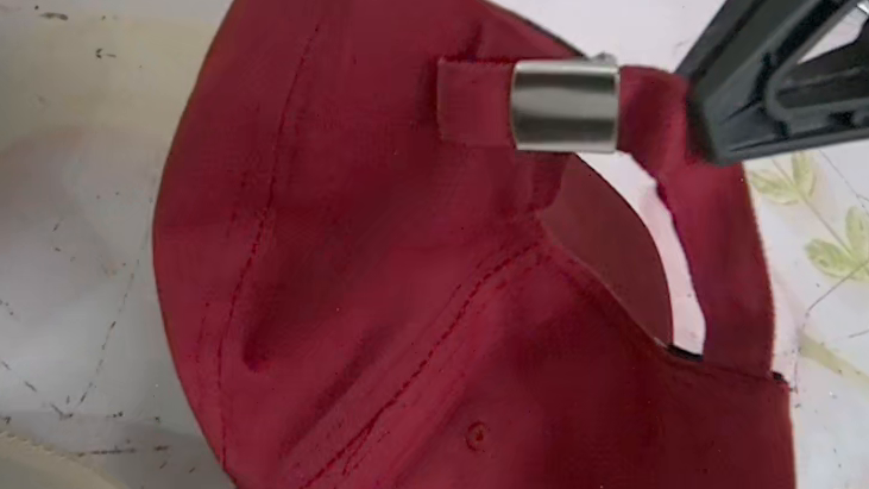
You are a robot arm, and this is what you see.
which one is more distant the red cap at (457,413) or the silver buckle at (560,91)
The red cap

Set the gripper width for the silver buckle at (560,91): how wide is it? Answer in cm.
2.0 centimeters

